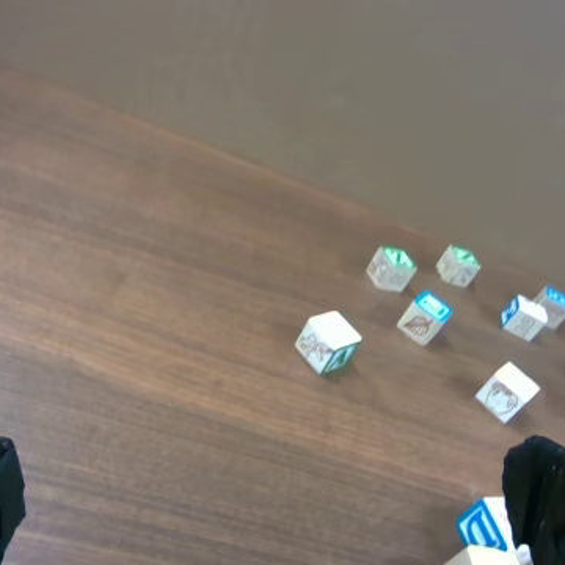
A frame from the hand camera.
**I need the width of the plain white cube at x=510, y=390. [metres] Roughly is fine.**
0.04 m

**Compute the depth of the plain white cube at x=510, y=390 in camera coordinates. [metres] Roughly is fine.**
0.39 m

